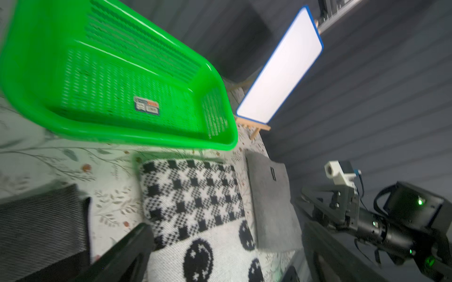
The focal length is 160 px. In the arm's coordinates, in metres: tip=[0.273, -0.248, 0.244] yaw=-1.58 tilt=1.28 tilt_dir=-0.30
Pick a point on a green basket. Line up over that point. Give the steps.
Green basket: at (99, 76)
Spot straight below the gripper: (112, 259)
Gap right in the image ≈ -0.138 m
Gap up in the image ≈ 0.263 m
Image right, in the arm's axes = (cos(yaw), sin(yaw)) = (cos(-1.58), sin(-1.58)) = (-0.009, -1.000)
Image up, in the arm's axes = (-sin(yaw), cos(yaw)) = (1.000, -0.009)
Move = gap right × image right + gap up × image up = -0.138 × (-0.009, -1.000) + 0.263 × (1.000, -0.009) = (0.264, 0.136) m
Target = tip + move = (0.273, -0.248) + (0.264, 0.136) = (0.537, -0.112) m
Length of the move = √(0.264² + 0.136²) = 0.297 m
Lined up already (within 0.02 m)? 0.297 ≥ 0.02, so no
